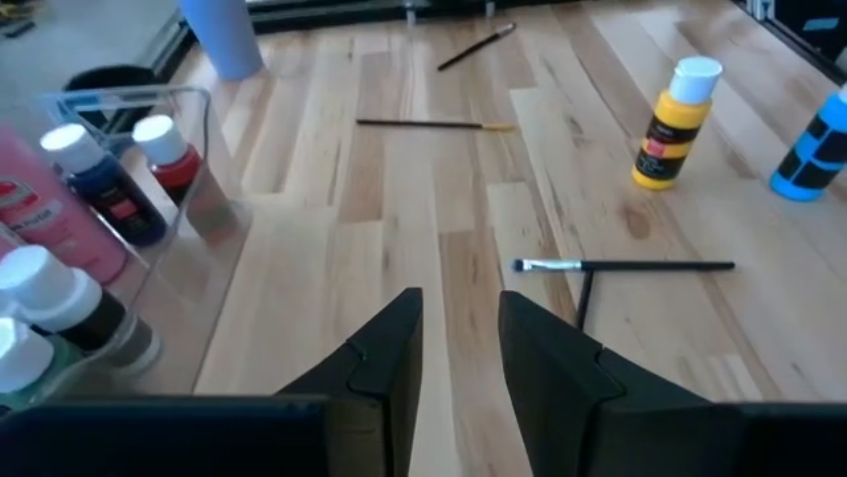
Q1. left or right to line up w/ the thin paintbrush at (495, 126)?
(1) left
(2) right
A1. (2)

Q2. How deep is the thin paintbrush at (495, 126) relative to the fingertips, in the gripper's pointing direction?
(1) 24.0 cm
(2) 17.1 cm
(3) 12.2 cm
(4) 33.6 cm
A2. (4)

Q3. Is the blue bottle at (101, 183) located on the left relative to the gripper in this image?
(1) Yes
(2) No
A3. (1)

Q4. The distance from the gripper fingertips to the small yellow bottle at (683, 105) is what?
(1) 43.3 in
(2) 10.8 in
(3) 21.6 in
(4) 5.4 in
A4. (2)

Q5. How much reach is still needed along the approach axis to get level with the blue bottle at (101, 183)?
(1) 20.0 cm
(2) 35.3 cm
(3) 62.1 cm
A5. (1)

